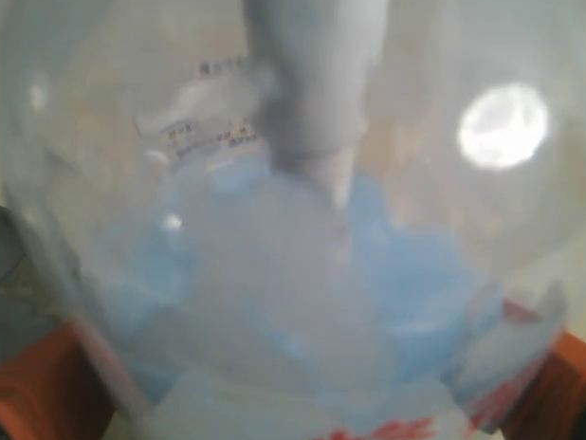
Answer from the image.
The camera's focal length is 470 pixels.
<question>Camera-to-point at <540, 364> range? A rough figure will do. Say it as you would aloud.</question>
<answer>three inches</answer>
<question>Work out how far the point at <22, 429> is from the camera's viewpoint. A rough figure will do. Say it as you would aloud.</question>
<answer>three inches</answer>
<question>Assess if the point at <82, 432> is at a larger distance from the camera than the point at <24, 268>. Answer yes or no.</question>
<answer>no</answer>
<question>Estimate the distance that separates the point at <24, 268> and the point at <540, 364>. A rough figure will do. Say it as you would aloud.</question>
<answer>ten inches</answer>
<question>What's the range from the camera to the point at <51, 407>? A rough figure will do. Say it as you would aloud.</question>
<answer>three inches</answer>
